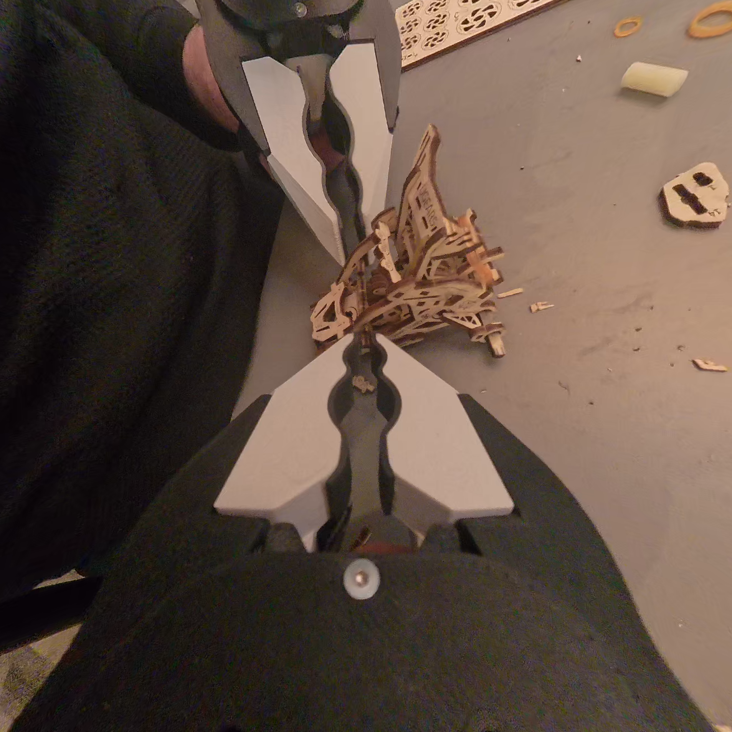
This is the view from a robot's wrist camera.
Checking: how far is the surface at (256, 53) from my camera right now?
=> 14.4 centimetres.
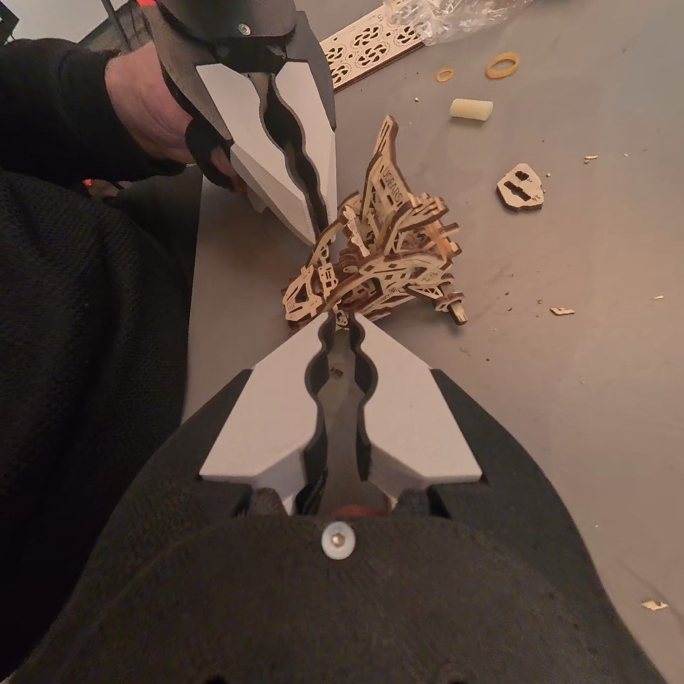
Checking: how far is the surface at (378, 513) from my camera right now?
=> 13.8 centimetres.
